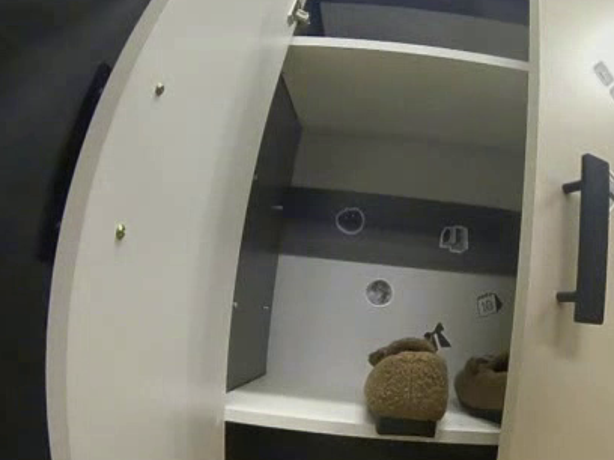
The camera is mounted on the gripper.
### What is the distance between the camera and the spot at 226,257? In centimeters, please. Format: JSON
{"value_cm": 45.5}

### Find the depth of the spot at 405,238. In centimeters, please. Format: JSON
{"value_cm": 75.2}

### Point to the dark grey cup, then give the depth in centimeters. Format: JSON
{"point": null, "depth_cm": null}

### Give the pixel coordinates of the white shoe cabinet. Format: JSON
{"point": [393, 84]}

